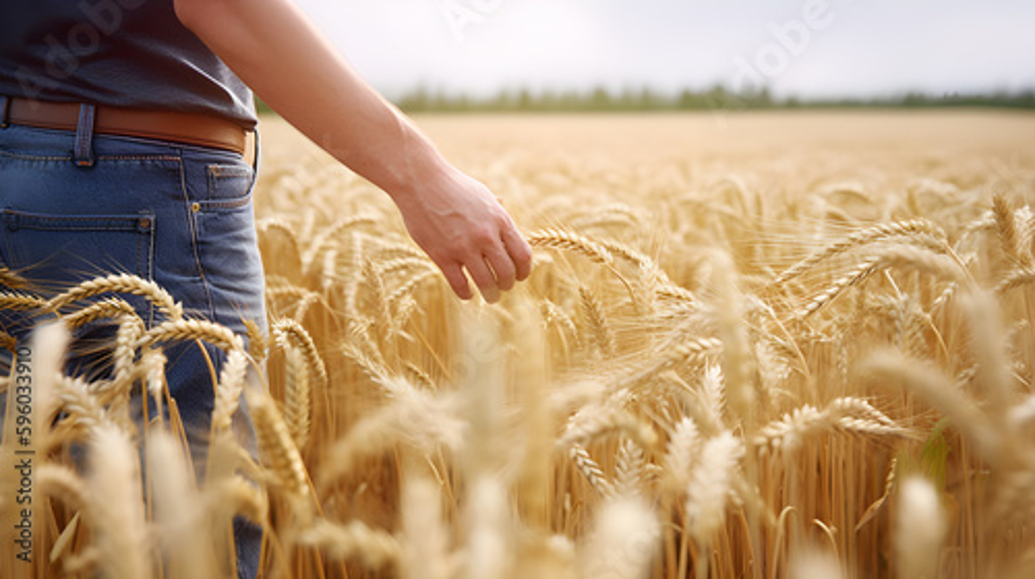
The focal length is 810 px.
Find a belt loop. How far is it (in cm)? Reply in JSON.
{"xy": [83, 137], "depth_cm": 78.4}
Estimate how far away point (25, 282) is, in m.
0.776
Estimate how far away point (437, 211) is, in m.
0.802
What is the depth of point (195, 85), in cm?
83.8
